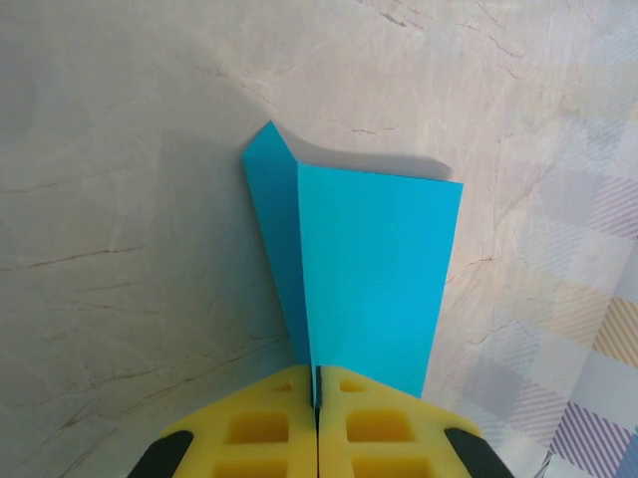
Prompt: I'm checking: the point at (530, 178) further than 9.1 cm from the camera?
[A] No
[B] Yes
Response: B

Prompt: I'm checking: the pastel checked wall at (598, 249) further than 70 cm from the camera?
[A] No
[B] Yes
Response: A

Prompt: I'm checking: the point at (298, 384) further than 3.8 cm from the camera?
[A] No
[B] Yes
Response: B

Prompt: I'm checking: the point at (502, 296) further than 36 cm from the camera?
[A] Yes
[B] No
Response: B

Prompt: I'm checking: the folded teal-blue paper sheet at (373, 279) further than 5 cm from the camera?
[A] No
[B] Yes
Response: B

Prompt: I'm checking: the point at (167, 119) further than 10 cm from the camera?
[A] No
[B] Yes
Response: A

